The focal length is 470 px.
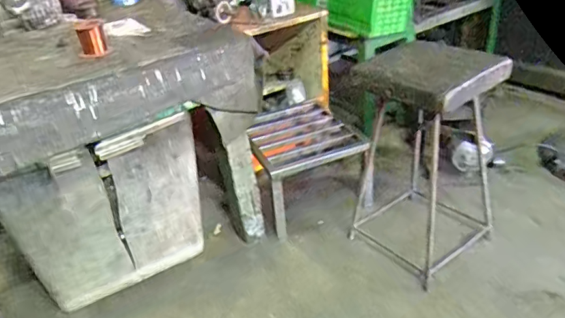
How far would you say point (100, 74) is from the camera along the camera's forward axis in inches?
36.23

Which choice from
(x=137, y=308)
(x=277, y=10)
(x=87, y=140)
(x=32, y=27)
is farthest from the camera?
(x=277, y=10)

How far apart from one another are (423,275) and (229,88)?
625 mm

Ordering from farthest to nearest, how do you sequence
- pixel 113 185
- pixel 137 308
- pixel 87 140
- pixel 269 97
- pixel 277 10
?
pixel 269 97
pixel 277 10
pixel 137 308
pixel 113 185
pixel 87 140

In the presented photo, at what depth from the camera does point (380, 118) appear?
1064 millimetres

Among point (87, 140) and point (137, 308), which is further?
point (137, 308)

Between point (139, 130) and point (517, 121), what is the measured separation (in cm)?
136.1

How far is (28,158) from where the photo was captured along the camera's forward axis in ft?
2.762

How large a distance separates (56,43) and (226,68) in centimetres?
42.5

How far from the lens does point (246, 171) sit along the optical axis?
1.177 m

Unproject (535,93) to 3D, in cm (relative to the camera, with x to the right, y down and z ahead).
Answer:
(88.8, -23.0, 164.8)

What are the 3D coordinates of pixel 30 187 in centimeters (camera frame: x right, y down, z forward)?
(-48.6, 5.6, 90.3)

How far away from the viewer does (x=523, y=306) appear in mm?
1025

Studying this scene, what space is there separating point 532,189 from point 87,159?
1.194 m

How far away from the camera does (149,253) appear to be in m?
1.124

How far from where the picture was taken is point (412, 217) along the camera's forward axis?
4.408ft

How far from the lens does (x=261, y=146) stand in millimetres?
1277

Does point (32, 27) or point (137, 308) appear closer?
point (137, 308)

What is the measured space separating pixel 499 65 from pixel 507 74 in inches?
1.90

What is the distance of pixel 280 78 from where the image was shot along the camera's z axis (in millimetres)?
1746

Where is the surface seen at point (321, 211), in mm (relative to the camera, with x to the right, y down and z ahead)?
(110, 149, 1334)

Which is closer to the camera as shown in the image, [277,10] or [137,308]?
[137,308]

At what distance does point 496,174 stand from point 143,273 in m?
1.063
